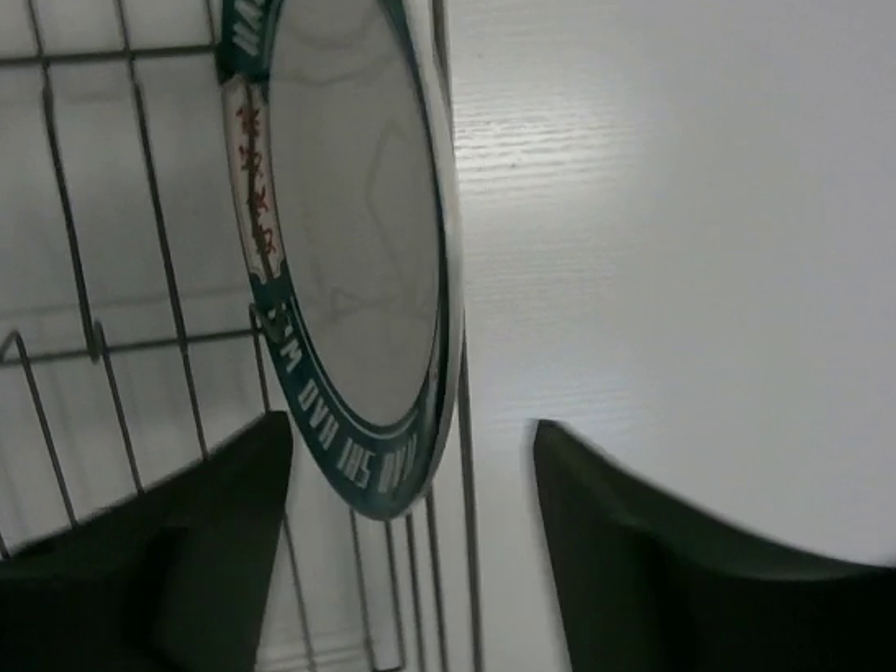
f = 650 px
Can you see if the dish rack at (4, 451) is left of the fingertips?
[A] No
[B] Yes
B

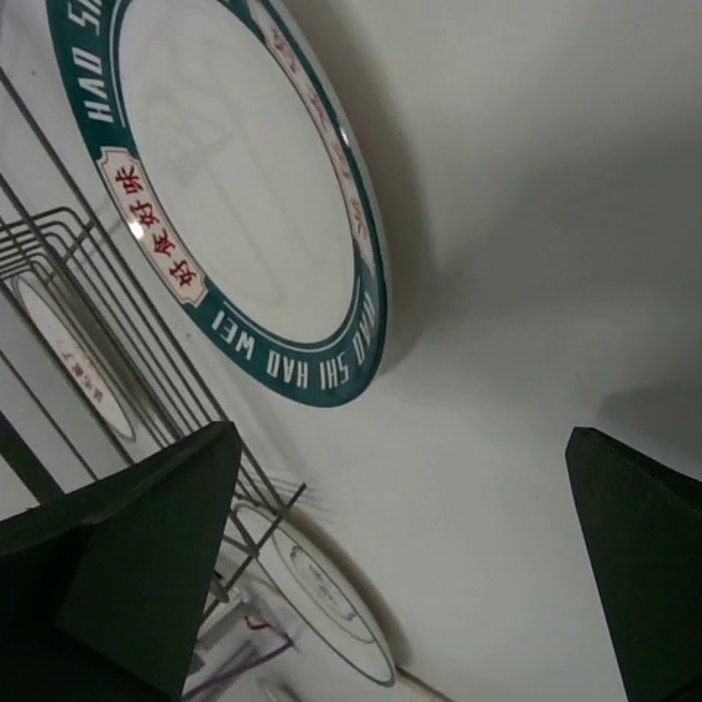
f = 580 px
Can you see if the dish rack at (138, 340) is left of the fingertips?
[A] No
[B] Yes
B

